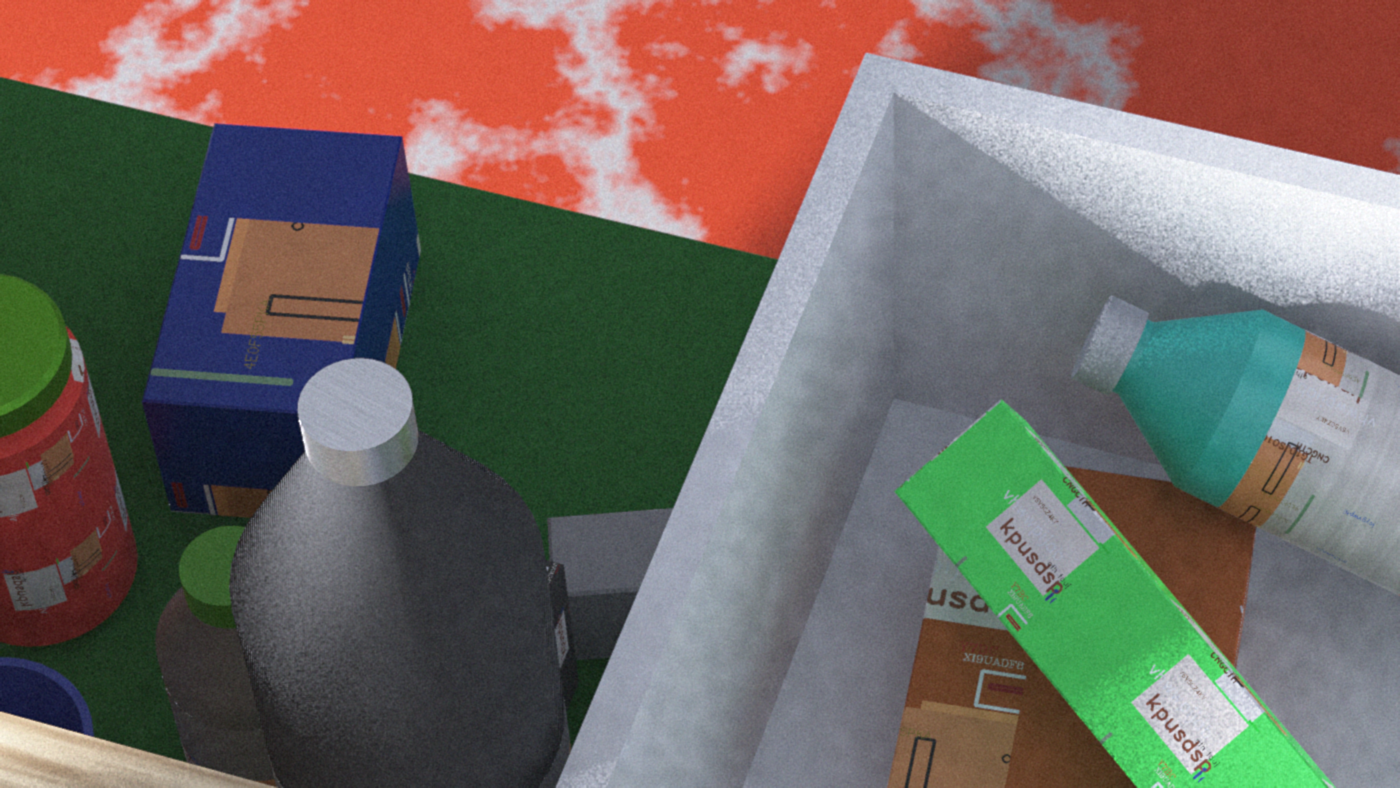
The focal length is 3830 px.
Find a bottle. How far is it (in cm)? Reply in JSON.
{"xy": [1263, 426], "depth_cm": 121.2}
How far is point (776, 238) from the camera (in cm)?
228.9
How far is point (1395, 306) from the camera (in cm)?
124.2
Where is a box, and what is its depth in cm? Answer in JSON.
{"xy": [274, 302], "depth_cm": 133.2}
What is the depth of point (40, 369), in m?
1.233
